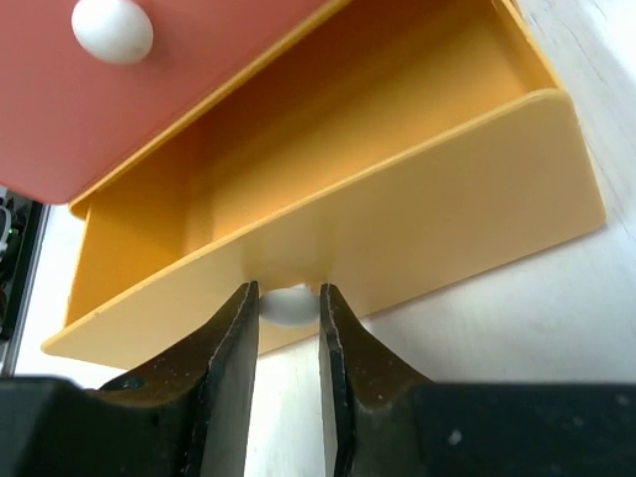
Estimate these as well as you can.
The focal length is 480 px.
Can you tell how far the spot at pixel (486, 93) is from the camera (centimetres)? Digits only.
19
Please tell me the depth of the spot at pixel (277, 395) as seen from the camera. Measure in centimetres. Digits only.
19
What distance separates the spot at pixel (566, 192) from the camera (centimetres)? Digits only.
12
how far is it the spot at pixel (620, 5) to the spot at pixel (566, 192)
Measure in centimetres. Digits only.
9
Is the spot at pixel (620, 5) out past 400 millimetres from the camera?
nope
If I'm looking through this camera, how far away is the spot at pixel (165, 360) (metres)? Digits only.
0.09
